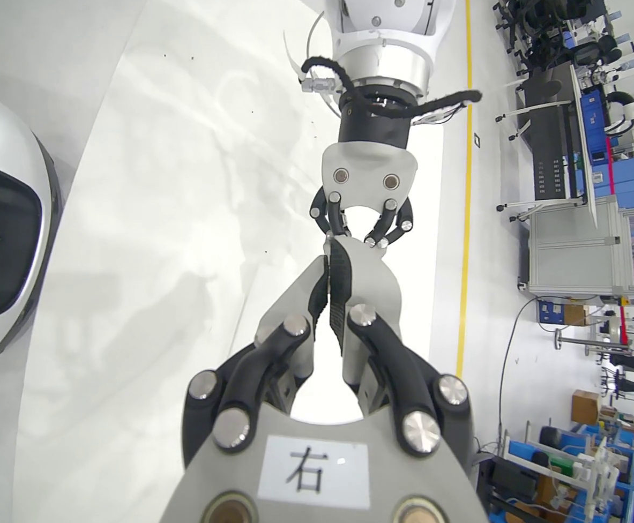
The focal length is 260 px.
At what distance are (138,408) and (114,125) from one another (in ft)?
1.00

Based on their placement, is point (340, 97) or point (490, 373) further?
point (490, 373)

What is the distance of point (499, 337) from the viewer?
239.0cm

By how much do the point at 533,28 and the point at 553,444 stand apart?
218.89 inches

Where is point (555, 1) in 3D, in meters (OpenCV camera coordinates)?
(2.989, -3.248, 2.603)

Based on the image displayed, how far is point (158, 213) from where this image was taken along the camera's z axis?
278 mm

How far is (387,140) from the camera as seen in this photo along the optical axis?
0.20 metres

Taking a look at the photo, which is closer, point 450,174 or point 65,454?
point 65,454

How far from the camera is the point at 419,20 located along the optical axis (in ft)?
0.56

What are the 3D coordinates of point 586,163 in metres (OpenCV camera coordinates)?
(2.381, -0.861, 2.036)

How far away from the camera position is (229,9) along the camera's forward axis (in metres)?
0.33

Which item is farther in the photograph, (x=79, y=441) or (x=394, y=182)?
(x=79, y=441)

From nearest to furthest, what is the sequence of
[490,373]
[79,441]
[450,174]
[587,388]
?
[79,441], [450,174], [490,373], [587,388]

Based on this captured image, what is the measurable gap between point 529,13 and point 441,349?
177.08 inches

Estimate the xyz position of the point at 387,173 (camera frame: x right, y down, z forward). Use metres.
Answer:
(0.058, -0.070, 0.199)

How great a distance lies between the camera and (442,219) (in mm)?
1885

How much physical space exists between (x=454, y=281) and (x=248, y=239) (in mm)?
1997

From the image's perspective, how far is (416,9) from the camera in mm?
161

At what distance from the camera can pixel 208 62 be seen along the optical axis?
311 millimetres

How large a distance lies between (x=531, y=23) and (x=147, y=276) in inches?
207.63

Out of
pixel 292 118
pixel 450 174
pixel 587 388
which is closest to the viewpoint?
pixel 292 118

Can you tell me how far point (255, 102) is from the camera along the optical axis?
34.3 centimetres

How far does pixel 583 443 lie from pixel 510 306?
7.917ft
